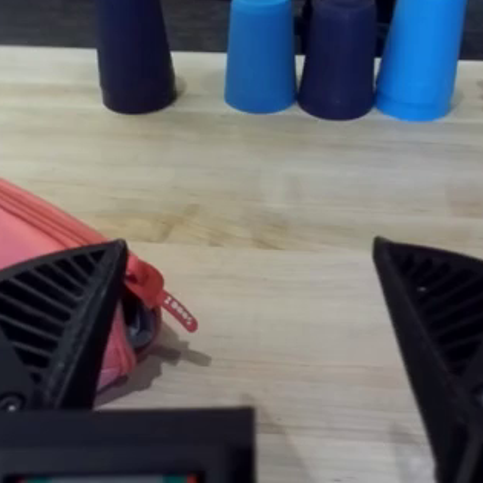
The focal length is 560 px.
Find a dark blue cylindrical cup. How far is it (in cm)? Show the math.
Pixel: (132, 37)
Endpoints: (97, 43), (166, 36)
Size in pixels = sqrt((166 - 97)^2 + (43 - 36)^2) = 69 px
Real size: about 6.3 cm
Distance = focal length * real size / size in pixels = 560 * 6.3 / 69 = 51.1 cm
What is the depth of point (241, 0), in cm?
49.8
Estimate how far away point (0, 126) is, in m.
0.527
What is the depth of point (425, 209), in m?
0.435
